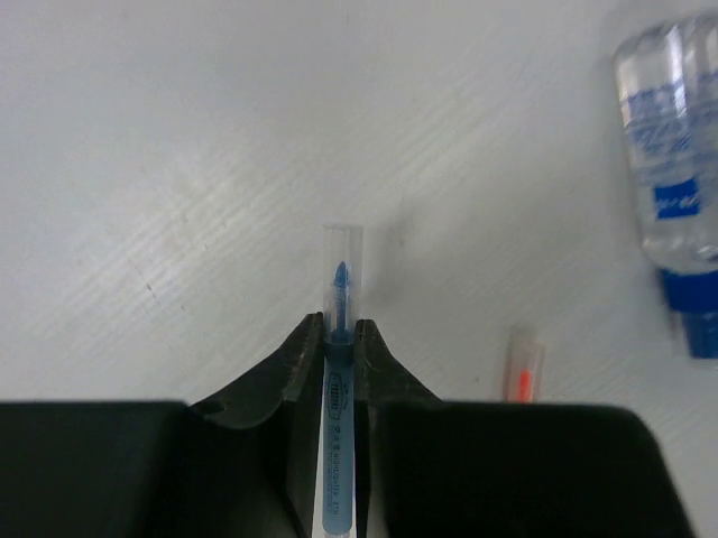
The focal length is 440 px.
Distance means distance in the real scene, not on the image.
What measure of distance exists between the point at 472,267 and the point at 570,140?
0.200 feet

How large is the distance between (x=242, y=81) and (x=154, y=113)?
0.036 meters

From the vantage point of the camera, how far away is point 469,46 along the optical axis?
0.529 feet

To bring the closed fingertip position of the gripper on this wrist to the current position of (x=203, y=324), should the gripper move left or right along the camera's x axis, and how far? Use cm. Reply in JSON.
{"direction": "left", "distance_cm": 5.6}

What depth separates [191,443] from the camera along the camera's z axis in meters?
0.040

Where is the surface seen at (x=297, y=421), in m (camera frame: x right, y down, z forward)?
(-0.011, 0.027, 0.082)

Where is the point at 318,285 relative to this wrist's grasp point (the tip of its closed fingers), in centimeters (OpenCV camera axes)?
(-0.9, -1.3, 2.7)

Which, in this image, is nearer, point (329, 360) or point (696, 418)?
point (329, 360)

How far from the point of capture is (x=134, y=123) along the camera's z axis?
0.165 meters

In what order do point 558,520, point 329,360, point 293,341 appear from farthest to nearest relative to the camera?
point 329,360 → point 293,341 → point 558,520

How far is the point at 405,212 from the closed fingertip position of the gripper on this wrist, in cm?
5.4

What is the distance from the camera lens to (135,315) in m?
0.178

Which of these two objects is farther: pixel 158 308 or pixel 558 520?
pixel 158 308

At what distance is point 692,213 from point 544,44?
0.081 metres

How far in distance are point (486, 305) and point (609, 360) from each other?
2.33 inches

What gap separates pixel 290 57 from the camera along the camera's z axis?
16.1 cm

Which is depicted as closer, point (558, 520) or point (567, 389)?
point (558, 520)

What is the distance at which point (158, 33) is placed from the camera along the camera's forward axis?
0.522ft

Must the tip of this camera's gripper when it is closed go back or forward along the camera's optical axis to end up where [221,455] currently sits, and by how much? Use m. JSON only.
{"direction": "back", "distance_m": 0.103}

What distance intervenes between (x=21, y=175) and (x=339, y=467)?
0.164 metres

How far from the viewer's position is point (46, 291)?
176 millimetres

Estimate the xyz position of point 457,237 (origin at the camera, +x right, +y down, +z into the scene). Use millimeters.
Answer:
(41, -15, 174)

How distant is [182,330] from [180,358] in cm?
1.2

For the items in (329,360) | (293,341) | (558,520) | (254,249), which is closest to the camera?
(558,520)

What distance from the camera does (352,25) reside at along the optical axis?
0.160m

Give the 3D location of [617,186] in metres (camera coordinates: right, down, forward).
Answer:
(0.103, -0.035, 0.171)

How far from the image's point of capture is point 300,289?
177 mm
